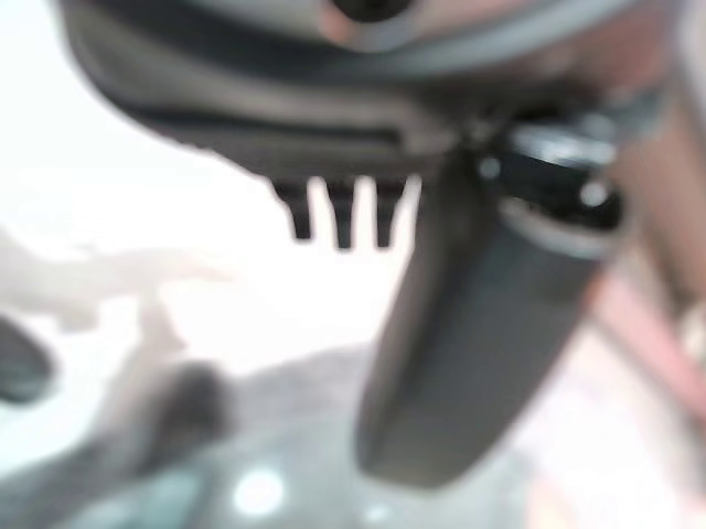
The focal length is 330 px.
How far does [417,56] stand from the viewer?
42 mm

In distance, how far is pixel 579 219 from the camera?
52 mm

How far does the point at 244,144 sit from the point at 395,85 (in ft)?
0.103

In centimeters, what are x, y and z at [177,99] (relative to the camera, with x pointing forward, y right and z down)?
(4.8, -2.8, -2.6)

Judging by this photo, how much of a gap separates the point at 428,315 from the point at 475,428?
0.085ft

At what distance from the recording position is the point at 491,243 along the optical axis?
0.145ft

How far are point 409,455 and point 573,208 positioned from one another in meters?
0.058

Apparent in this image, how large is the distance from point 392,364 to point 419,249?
0.076ft

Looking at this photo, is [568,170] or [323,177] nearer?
[568,170]

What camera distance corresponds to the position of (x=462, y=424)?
0.208 ft

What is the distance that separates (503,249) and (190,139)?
55 millimetres

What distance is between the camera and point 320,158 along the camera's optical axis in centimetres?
6.7

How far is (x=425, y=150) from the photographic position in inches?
2.43

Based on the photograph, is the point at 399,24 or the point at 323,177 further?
the point at 323,177

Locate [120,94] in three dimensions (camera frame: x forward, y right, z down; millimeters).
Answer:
(48, -36, -26)

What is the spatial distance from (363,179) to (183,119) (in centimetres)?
4.0

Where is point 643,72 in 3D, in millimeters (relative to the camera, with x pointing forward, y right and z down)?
(43, 35, -26)

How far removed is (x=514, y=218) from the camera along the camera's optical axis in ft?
0.140

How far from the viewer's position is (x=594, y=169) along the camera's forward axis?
1.91 inches

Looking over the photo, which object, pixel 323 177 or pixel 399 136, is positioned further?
pixel 323 177

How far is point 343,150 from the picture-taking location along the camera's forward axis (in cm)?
6.3
